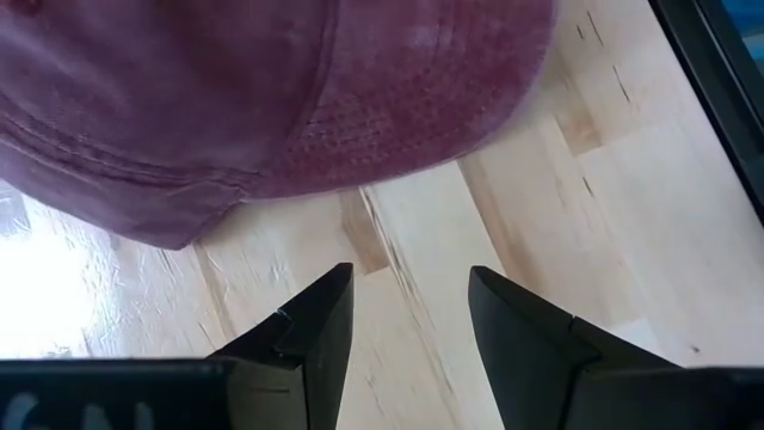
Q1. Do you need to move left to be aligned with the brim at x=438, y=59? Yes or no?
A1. no

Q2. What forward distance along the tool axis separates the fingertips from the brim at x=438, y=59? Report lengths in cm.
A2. 7.7cm along the approach axis.

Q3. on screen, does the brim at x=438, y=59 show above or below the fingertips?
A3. In the photo, the brim at x=438, y=59 is above the fingertips.

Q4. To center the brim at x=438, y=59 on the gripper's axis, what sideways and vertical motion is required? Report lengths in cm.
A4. The gripper should go 1.2cm right and 6.3cm up.

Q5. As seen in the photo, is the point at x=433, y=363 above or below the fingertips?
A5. The point at x=433, y=363 appears below the fingertips in the photo.

